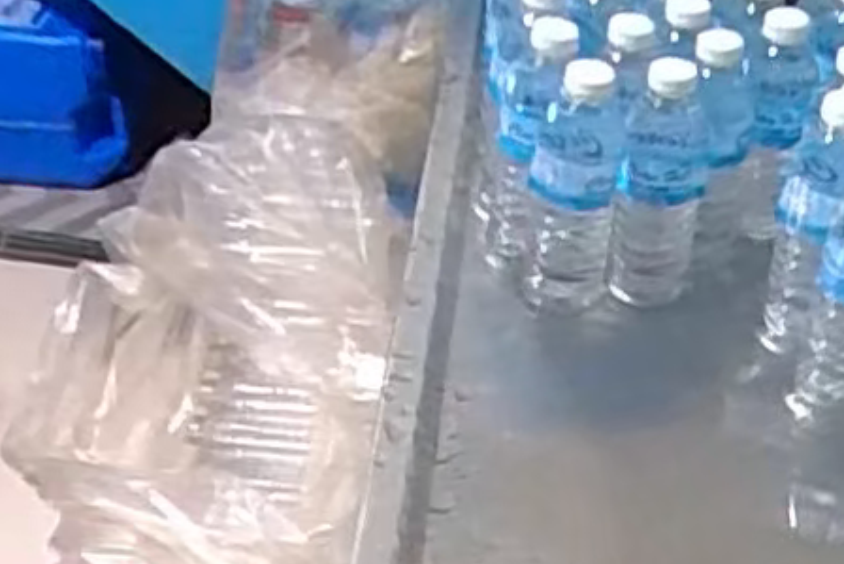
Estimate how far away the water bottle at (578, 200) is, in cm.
84.9
